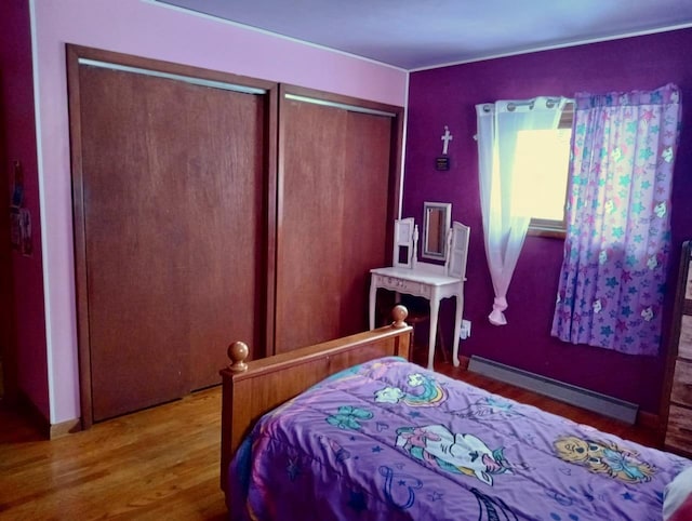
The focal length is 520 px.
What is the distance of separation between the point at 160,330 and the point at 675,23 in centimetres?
327

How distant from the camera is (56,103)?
2.46 meters

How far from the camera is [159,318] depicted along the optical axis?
9.89 feet

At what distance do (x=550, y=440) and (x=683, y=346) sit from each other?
1.27 metres

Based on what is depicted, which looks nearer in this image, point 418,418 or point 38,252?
point 418,418

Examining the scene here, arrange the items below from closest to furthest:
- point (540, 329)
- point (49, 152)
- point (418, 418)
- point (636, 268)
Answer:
point (418, 418)
point (49, 152)
point (636, 268)
point (540, 329)

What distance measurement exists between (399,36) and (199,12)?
1.16m

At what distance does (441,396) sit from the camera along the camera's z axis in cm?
211

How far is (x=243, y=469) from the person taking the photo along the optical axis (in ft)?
6.18

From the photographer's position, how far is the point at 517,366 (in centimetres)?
363

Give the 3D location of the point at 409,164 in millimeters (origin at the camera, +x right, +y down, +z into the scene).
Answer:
(502, -759, 4148)

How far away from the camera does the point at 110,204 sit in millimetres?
2734

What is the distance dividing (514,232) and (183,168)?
83.5 inches

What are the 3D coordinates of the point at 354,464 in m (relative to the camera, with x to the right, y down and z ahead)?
(0.02, 0.63, 1.61)

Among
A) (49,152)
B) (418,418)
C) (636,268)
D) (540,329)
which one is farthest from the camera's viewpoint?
(540,329)

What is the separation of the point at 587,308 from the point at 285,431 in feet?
7.11

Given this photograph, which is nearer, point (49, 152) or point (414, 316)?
point (49, 152)

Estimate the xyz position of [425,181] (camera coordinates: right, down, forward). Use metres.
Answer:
(0.62, -0.62, 4.05)

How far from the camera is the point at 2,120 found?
2.82 meters

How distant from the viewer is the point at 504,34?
3.03 meters

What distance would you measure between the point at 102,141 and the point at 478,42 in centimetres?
227

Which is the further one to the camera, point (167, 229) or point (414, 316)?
point (414, 316)

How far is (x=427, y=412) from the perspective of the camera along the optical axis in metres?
1.95
